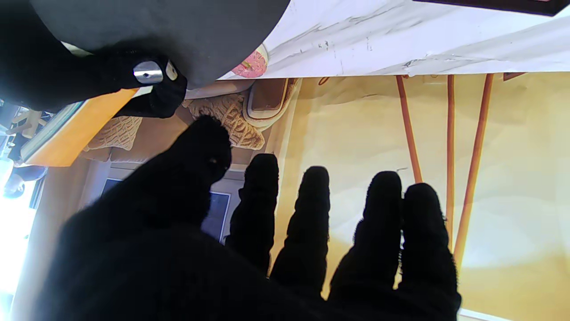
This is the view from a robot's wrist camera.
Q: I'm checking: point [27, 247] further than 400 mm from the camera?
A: yes
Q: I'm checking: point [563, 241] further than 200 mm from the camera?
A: yes
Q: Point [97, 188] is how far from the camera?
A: 784 mm
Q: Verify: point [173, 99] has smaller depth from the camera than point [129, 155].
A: yes
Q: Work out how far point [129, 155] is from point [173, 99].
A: 711 mm
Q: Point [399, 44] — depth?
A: 376 mm
